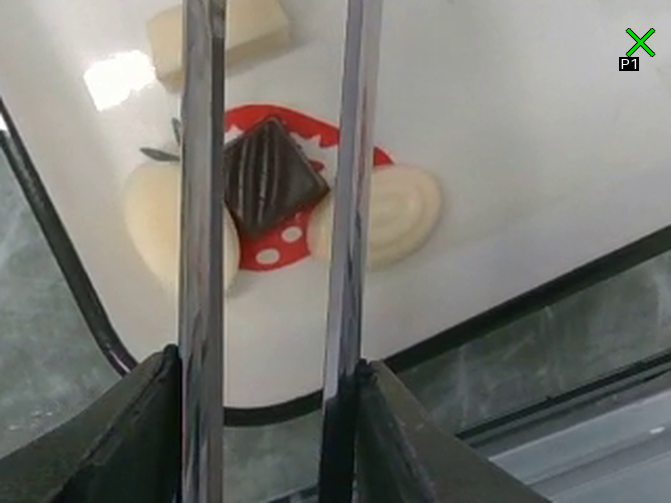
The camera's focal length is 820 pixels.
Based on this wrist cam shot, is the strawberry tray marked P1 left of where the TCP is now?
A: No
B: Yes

A

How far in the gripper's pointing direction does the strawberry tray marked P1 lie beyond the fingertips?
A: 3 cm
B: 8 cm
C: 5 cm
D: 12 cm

D

